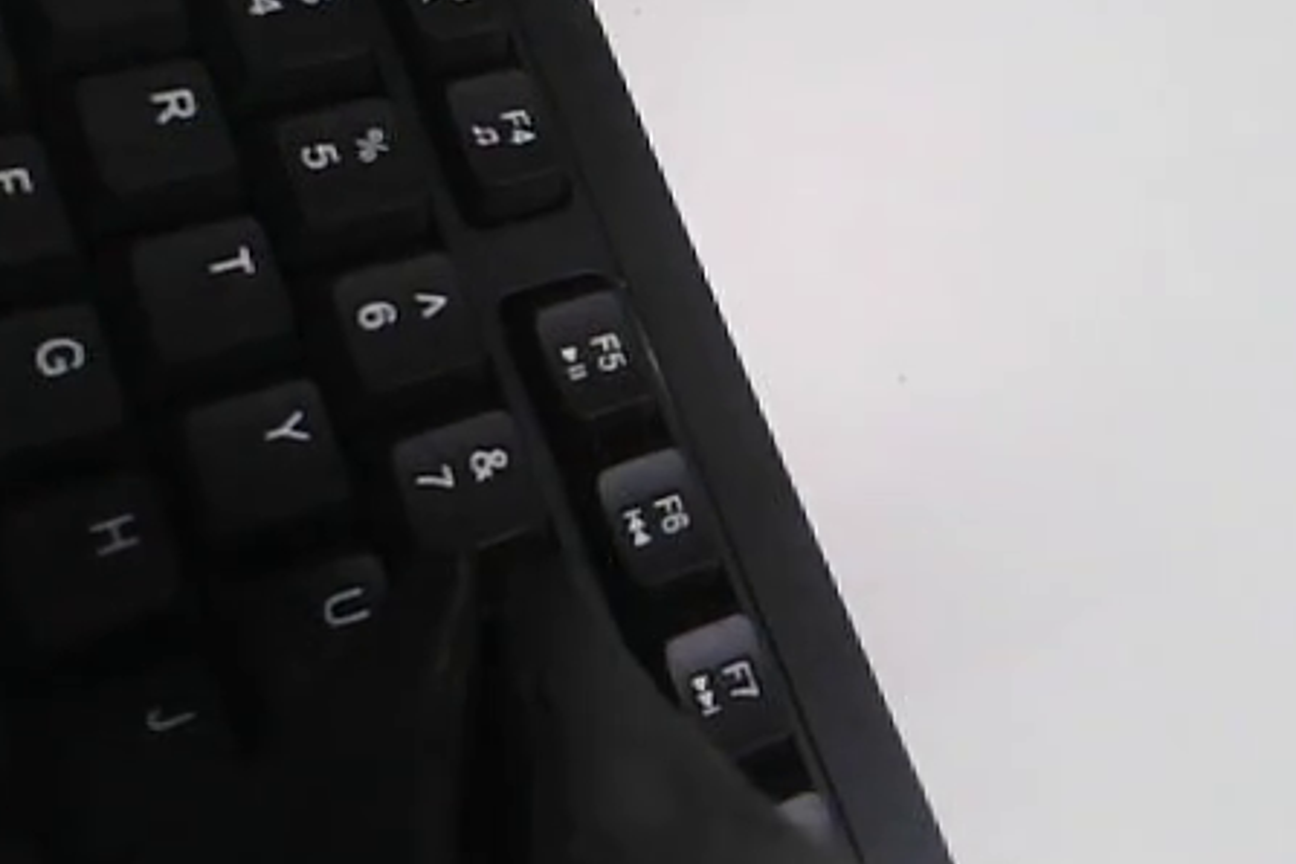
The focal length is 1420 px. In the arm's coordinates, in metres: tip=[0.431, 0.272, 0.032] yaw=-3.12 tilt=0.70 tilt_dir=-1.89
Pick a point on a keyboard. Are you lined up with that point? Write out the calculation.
Keyboard: at (111, 230)
Spot straight below the gripper: (412, 735)
Error right in the picture ≈ -0.033 m
Error up in the picture ≈ 0.051 m
Picture right, in the arm's axes = (cos(yaw), sin(yaw)) = (cos(-3.12), sin(-3.12)) = (-1.000, -0.022)
Picture up, in the arm's axes = (-sin(yaw), cos(yaw)) = (0.022, -1.000)
Move = error right × picture right + error up × picture up = -0.033 × (-1.000, -0.022) + 0.051 × (0.022, -1.000) = (0.034, -0.050) m
Target = tip + move = (0.431, 0.272) + (0.034, -0.050) = (0.465, 0.222) m
Length of the move = √(0.034² + (-0.050)²) = 0.060 m
Lined up (within 0.02 m)? 0.060 ≥ 0.02, so no
